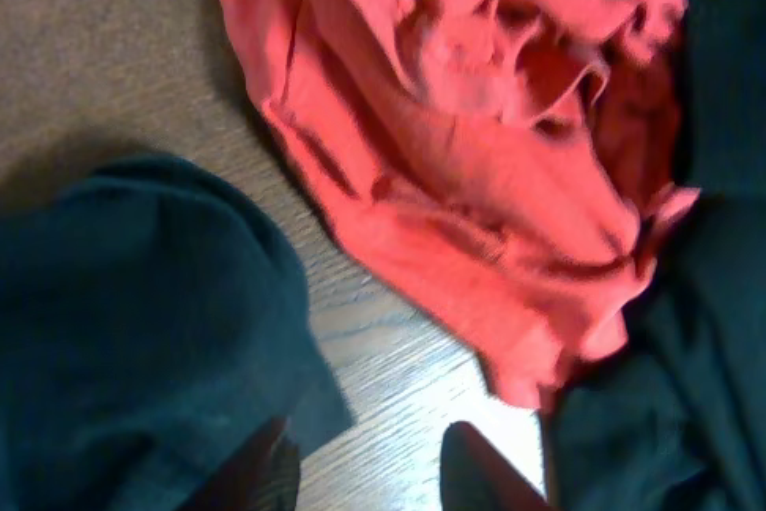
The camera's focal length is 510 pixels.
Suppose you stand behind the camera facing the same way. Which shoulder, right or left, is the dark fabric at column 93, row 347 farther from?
right
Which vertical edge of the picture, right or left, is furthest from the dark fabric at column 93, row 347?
right
